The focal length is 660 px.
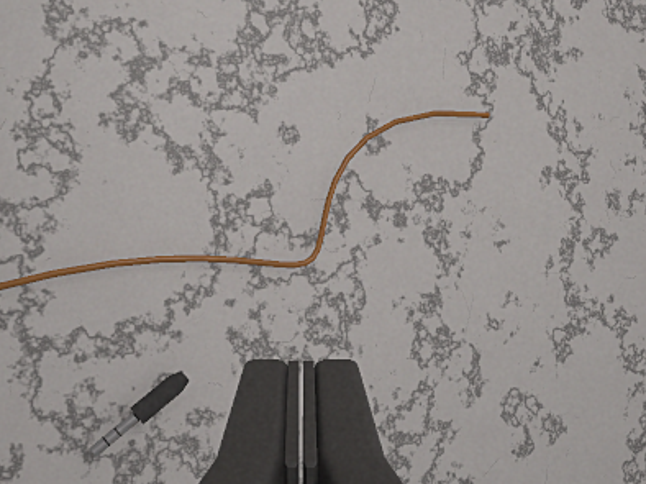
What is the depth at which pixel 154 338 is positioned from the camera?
38.4 centimetres

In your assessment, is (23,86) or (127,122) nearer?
(23,86)

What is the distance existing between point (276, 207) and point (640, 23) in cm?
38.1

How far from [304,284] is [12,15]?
0.745 ft

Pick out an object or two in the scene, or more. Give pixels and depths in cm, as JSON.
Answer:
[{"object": "plug", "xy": [145, 409], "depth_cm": 36.7}]

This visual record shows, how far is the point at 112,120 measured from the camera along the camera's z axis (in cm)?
38.0

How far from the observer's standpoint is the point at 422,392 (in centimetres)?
46.1

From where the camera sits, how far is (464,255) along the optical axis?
0.484m

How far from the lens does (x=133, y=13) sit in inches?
15.29

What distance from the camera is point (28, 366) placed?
354mm

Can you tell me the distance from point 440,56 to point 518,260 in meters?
0.163

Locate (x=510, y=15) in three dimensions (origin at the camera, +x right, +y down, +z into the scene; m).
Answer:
(0.145, -0.174, 0.514)

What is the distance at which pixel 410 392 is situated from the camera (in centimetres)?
45.7

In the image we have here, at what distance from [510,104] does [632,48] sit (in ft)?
0.488

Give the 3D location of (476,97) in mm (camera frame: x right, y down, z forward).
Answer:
(114, -107, 496)

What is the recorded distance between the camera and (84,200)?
37.1 cm
